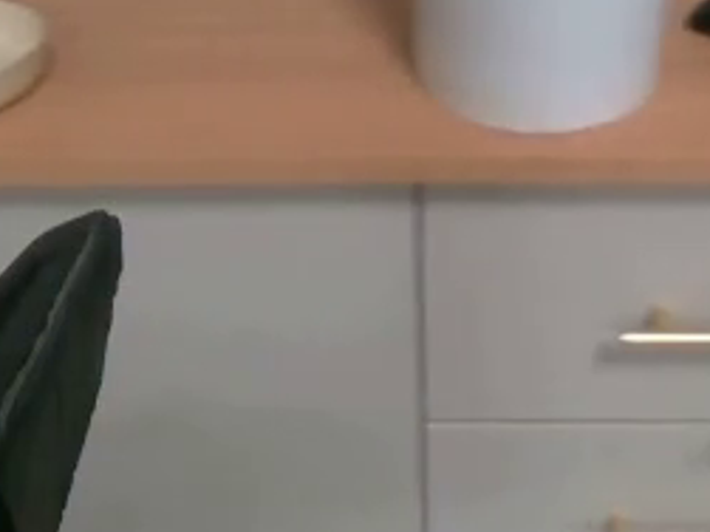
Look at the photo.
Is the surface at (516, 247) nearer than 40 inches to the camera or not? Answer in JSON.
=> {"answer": true}
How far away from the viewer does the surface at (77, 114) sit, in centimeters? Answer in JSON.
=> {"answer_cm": 53.7}
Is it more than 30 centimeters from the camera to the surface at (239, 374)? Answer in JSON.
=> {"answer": true}
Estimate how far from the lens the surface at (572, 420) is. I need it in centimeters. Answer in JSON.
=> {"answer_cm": 63.2}
